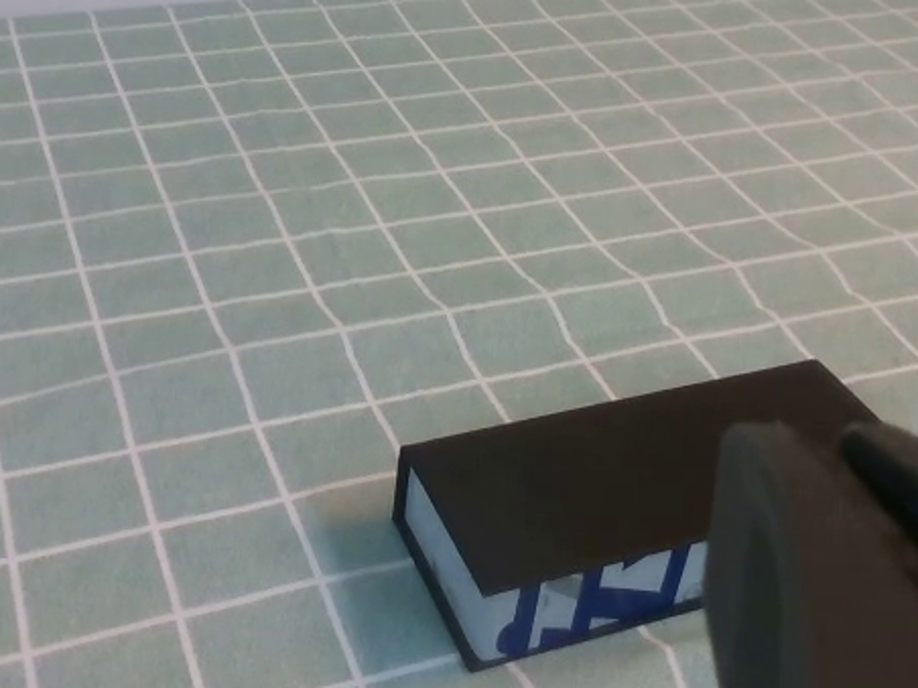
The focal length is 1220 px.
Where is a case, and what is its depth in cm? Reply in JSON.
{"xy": [600, 494], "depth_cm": 40.4}
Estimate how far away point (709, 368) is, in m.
0.51
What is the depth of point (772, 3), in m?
0.82
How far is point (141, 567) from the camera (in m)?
0.42
